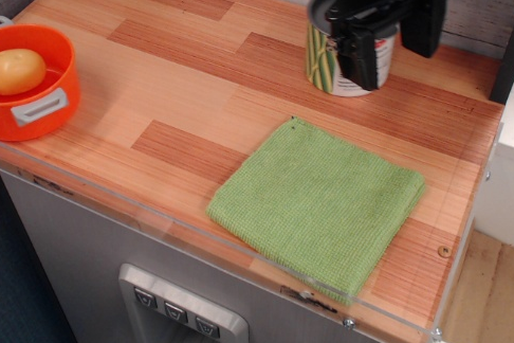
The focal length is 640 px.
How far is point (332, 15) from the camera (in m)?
0.396
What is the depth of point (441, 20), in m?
0.443
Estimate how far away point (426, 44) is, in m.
0.454
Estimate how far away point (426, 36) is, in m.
0.450
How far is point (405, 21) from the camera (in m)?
0.462
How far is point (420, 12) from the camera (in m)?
0.445
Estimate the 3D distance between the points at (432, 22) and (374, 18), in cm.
4.7
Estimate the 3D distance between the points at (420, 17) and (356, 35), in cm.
7.5
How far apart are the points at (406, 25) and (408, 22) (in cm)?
0.4
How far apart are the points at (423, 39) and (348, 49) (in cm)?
7.2
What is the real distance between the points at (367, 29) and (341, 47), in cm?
2.0
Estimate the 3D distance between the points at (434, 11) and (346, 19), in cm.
6.7
